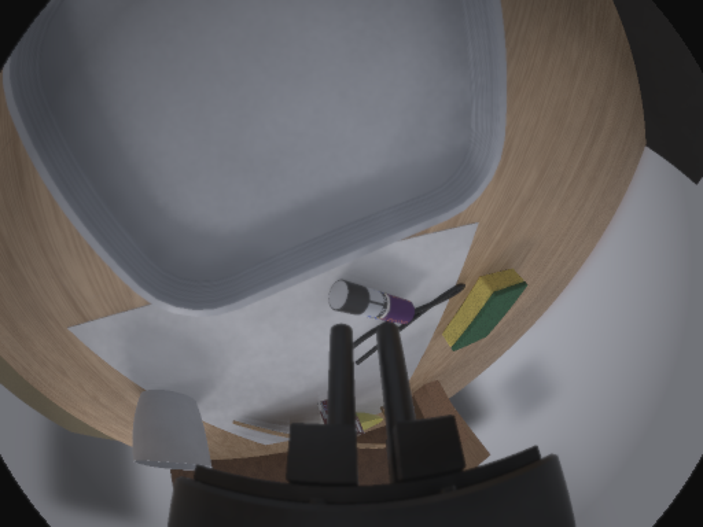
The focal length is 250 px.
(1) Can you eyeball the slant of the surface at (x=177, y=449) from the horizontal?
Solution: 89 deg
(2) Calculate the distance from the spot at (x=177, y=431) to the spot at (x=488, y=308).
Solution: 0.298 m
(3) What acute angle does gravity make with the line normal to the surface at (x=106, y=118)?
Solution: 0 deg
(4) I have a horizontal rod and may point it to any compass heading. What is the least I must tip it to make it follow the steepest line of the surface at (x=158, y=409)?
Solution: 80 deg
